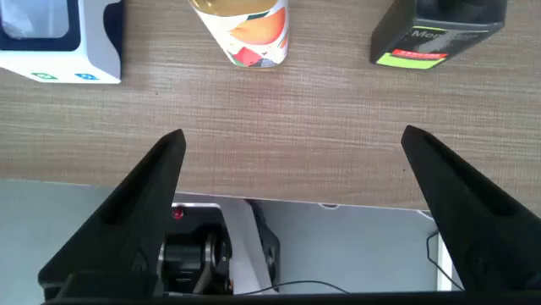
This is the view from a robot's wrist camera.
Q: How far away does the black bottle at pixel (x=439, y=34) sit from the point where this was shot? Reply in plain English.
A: Its depth is about 20 cm.
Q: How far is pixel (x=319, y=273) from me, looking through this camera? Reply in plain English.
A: I'd estimate 101 cm.
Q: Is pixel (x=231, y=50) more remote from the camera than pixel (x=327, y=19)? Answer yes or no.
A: no
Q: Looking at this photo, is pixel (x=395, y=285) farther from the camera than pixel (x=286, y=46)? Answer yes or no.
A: yes
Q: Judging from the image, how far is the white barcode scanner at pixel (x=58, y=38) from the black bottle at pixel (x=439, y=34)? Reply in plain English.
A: Roughly 32 cm in a straight line.
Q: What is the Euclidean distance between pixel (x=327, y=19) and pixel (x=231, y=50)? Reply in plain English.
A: roughly 12 cm
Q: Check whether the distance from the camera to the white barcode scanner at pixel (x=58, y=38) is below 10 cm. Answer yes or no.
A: no
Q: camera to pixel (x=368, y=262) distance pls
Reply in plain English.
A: Close to 98 cm.
